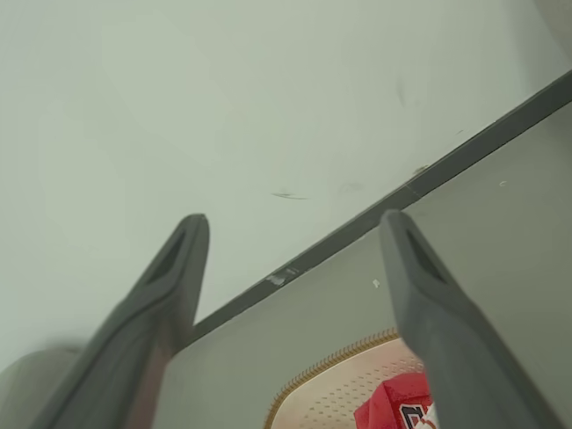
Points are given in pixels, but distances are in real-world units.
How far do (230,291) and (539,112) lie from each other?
0.684m

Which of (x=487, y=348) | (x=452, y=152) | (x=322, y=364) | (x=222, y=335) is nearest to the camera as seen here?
(x=487, y=348)

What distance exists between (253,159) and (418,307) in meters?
0.633

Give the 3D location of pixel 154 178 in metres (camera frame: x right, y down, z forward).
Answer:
(-0.226, -0.063, 0.736)

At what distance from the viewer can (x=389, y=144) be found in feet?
2.237

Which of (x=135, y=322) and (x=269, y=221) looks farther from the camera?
(x=269, y=221)

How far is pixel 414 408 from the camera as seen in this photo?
1.374 feet

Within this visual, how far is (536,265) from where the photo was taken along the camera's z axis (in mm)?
556

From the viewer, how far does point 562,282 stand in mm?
522

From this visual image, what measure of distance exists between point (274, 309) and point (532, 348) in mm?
534

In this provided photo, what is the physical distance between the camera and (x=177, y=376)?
1.117 m

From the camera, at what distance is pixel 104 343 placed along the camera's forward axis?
0.239 feet

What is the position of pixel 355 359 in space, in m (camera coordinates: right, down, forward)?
(0.081, 0.170, 0.516)

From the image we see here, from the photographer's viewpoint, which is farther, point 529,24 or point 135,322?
point 529,24

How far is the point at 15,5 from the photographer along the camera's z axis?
0.523m

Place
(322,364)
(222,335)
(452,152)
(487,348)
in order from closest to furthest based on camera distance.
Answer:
(487,348)
(322,364)
(452,152)
(222,335)

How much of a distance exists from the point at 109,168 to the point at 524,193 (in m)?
0.643

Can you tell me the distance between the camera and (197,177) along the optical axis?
735 millimetres

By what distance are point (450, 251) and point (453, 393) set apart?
24.81 inches

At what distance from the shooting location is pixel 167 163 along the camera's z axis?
712mm

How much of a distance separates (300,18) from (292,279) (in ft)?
1.827

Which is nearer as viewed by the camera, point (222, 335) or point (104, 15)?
point (104, 15)

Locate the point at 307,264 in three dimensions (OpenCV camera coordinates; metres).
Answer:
(0.043, 0.102, 0.904)
